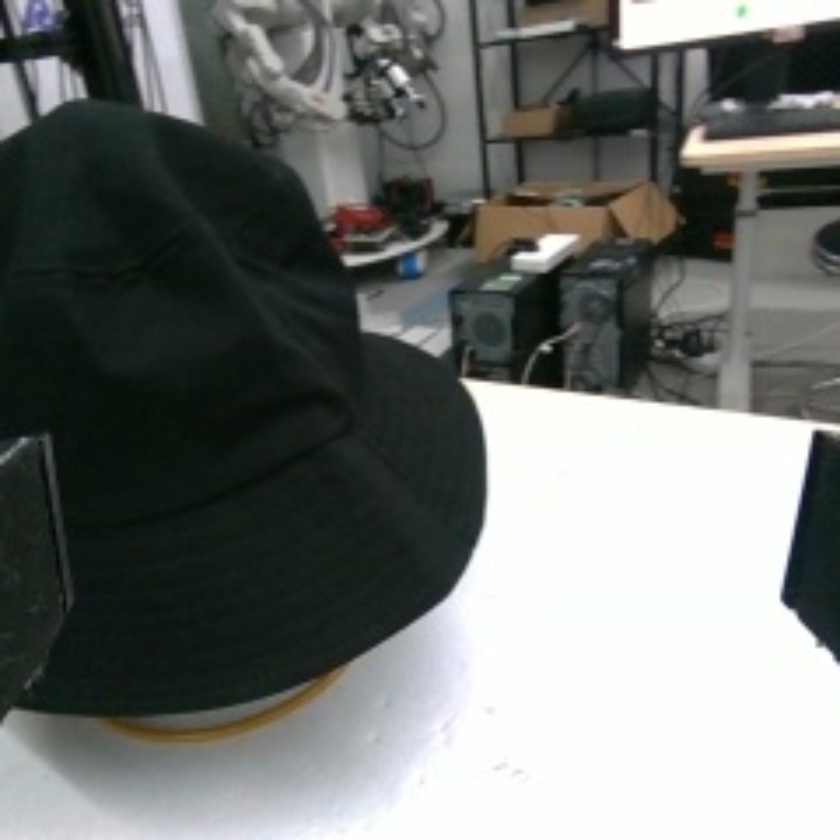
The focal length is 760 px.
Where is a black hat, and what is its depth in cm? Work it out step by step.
Position in the image: (134, 309)
Endpoints: (110, 105), (290, 684)
Apparent size = √((290 - 110)² + (684 - 105)²) = 606 px
True size ≈ 20.6 cm
Distance from the camera = focal length × true size / apparent size = 760 × 20.6 / 606 = 25.8 cm
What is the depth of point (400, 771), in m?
0.301
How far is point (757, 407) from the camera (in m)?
1.733
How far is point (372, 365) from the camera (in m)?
0.324
